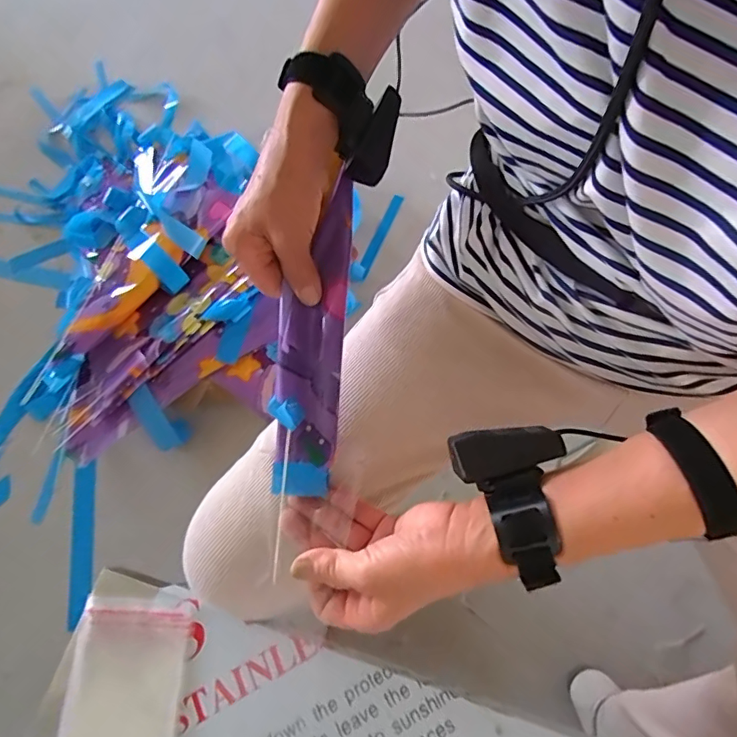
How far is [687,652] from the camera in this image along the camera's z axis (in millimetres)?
770

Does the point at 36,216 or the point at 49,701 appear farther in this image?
the point at 36,216

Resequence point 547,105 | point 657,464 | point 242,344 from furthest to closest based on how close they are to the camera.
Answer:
point 242,344, point 657,464, point 547,105

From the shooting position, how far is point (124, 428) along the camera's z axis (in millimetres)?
858

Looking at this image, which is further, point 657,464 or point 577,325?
point 577,325

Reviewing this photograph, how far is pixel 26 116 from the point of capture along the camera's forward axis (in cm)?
127.3

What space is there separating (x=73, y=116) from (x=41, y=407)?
0.680m

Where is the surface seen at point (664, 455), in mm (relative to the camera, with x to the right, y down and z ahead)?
(172, 51, 292)

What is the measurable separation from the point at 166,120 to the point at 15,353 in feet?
1.983

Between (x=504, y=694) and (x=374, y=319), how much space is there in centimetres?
67.2

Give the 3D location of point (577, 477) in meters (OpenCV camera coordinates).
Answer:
(0.131, 0.068, 0.314)

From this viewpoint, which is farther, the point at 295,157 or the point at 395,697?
the point at 395,697

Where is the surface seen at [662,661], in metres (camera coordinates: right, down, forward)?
(0.449, 0.448, 0.769)

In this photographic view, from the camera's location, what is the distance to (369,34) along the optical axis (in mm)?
350

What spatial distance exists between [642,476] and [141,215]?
955 mm

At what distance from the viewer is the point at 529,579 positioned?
297 mm

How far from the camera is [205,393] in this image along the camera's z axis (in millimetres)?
896

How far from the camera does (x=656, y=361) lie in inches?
12.99

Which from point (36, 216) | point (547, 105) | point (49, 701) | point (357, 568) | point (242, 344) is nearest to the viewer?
point (547, 105)

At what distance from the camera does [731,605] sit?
0.451m

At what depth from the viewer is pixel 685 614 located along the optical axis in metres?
0.792

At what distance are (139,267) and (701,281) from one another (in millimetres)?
896

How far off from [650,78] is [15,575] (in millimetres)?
1158
